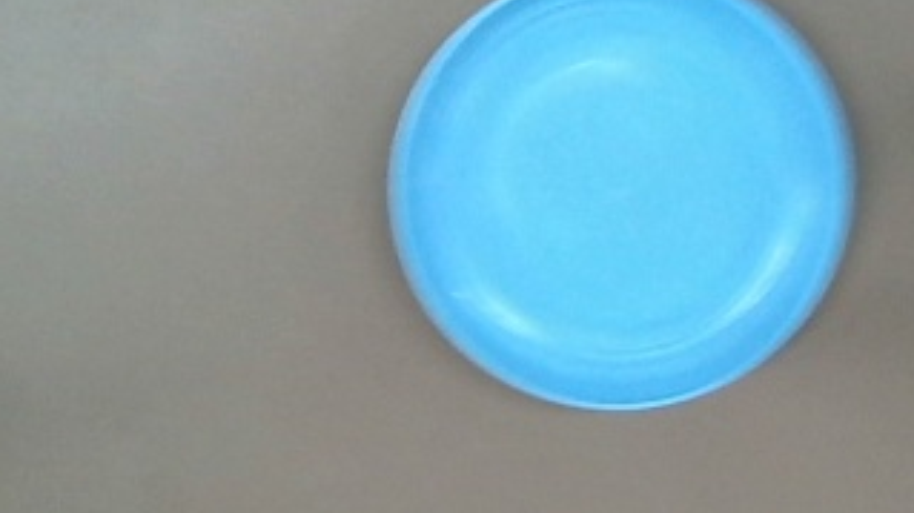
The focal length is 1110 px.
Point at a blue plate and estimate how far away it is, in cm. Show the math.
Location: (620, 173)
Endpoints: (391, 186), (852, 186)
Size in pixels = 852 - 391 = 461 px
True size ≈ 20.6 cm
Depth = focal length × true size / size in pixels = 1110 × 20.6 / 461 = 49.6 cm
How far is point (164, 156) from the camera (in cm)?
52.2
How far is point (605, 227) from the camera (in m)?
0.51
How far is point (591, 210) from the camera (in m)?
0.51
